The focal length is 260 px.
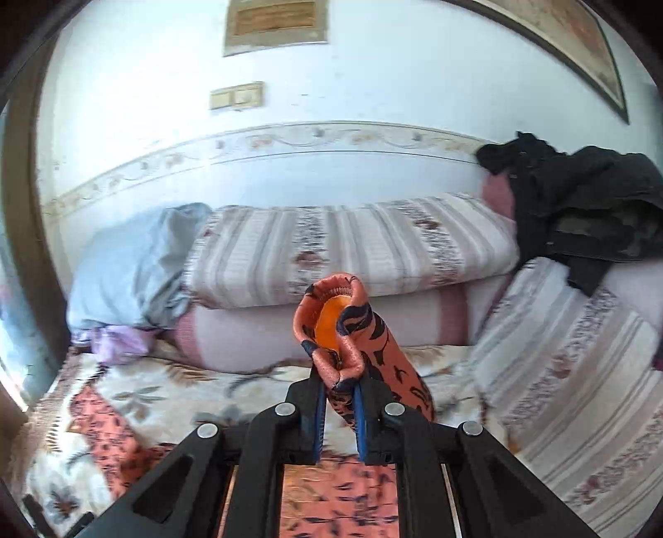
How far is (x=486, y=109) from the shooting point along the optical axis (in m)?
0.59

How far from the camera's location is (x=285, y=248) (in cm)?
48.8

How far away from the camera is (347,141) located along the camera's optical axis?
0.65m

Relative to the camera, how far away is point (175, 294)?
1.938ft

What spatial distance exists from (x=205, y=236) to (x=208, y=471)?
1.856ft

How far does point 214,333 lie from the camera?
1.896 ft

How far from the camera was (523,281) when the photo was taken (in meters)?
0.47

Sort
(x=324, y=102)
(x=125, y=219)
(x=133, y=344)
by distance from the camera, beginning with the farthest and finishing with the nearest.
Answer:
(x=125, y=219)
(x=324, y=102)
(x=133, y=344)

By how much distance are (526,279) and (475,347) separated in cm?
21.2

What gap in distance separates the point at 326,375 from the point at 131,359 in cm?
70.9

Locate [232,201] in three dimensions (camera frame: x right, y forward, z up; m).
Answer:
(-0.321, 0.710, 0.278)

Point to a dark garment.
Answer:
[579, 199]

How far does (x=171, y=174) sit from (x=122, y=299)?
425 millimetres

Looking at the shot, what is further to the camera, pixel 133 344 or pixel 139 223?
pixel 139 223

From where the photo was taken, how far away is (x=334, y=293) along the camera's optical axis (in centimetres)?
12.7

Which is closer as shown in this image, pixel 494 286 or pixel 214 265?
pixel 214 265

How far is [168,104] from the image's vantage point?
0.52 metres

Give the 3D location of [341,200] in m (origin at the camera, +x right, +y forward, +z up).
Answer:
(0.016, 0.736, 0.273)
